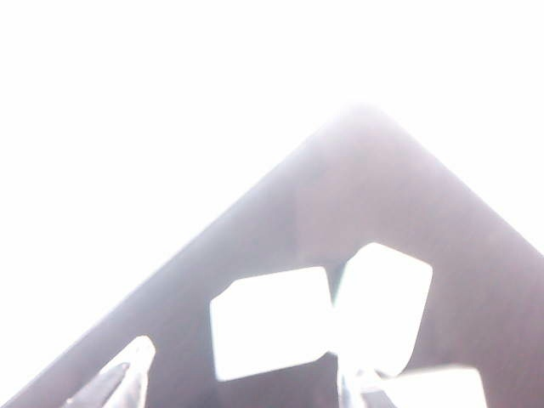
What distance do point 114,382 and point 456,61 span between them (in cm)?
26.2

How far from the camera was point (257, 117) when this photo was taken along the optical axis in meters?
0.227

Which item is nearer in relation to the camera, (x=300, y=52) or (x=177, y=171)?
(x=177, y=171)

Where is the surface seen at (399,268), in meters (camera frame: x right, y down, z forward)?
(0.057, 0.030, 0.182)

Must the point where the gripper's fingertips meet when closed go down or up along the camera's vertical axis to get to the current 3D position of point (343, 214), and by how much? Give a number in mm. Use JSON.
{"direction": "up", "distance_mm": 33}

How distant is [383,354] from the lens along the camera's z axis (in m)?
0.170

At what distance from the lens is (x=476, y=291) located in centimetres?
20.6

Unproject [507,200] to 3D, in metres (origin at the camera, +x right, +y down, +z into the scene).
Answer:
(0.133, -0.003, 0.226)

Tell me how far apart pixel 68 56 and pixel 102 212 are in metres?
0.099

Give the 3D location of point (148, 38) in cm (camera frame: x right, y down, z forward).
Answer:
(-7.9, -10.1, 23.6)

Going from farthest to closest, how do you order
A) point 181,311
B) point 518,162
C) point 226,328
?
point 518,162, point 181,311, point 226,328

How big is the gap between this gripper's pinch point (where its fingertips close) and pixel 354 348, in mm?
89

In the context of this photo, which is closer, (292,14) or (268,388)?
(268,388)

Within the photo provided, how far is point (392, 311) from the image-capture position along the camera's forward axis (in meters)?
0.176

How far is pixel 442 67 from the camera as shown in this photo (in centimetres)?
25.0

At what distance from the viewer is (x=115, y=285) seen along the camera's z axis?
191mm

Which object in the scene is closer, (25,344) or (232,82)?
(25,344)

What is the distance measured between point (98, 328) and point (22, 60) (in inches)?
6.33

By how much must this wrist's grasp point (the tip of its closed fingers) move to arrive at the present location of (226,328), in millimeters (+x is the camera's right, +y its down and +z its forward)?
(-13, 15, 72)

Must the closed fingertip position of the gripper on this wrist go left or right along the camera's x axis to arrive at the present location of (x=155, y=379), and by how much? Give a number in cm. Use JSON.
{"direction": "left", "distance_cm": 4.7}

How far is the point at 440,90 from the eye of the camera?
9.64 inches

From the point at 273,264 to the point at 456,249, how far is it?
4.00 inches

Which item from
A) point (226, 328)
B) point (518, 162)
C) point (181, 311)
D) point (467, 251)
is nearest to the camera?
point (226, 328)

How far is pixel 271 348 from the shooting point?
0.166m

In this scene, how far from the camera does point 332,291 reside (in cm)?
19.9

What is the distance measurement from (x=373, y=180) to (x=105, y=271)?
0.150m
